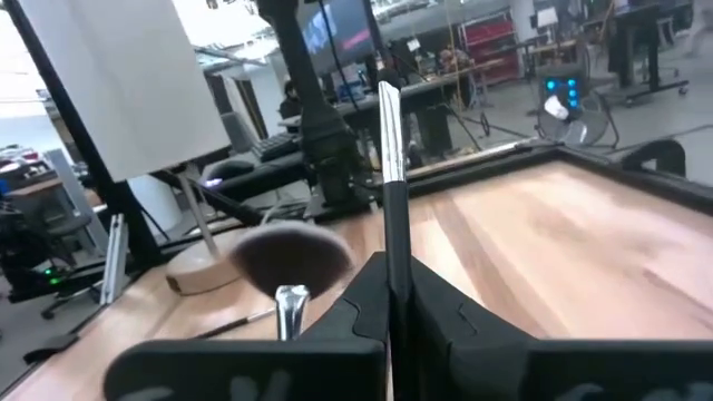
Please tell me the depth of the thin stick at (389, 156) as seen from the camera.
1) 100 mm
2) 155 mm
1) 100 mm
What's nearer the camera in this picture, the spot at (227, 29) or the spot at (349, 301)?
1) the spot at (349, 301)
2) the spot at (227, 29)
1) the spot at (349, 301)
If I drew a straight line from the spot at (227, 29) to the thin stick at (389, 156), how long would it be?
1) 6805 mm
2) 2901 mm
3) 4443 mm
3) 4443 mm
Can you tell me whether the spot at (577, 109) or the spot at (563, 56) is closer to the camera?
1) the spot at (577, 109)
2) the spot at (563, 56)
1) the spot at (577, 109)
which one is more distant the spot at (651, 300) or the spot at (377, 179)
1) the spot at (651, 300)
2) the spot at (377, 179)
2) the spot at (377, 179)
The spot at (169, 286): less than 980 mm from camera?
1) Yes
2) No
1) Yes
